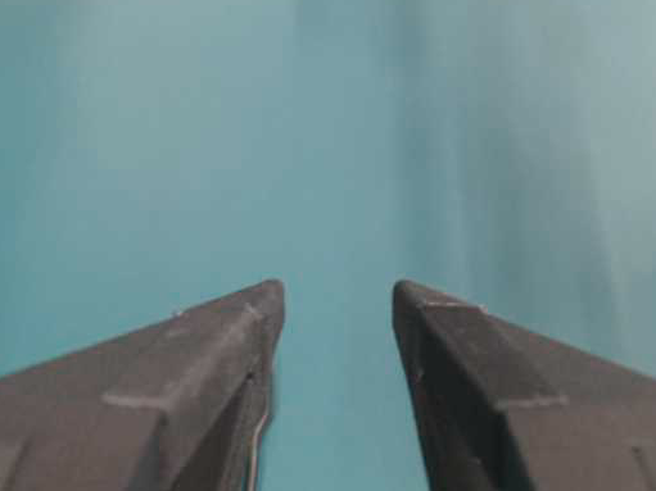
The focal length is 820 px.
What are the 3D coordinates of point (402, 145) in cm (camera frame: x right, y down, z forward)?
(3.7, -5.0, 40.4)

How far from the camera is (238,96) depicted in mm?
419

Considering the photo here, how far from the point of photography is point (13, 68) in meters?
0.426

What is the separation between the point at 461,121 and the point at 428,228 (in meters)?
0.065

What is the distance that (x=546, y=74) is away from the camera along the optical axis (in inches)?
16.74

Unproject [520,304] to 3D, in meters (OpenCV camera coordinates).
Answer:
(0.086, 0.026, 0.364)

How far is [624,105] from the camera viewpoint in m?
0.416

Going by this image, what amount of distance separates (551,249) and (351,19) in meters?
0.168

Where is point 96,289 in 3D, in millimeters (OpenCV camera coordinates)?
(-104, 20, 368)

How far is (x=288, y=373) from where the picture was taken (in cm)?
35.0

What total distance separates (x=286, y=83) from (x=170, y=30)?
0.241ft

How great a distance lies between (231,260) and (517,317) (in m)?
0.131

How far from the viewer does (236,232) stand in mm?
381

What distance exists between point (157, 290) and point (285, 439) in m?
0.089

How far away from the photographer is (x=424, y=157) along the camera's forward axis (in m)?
0.400

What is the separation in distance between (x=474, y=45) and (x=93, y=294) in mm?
234

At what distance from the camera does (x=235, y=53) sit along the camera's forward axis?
1.417ft

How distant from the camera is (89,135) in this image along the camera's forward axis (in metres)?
0.406
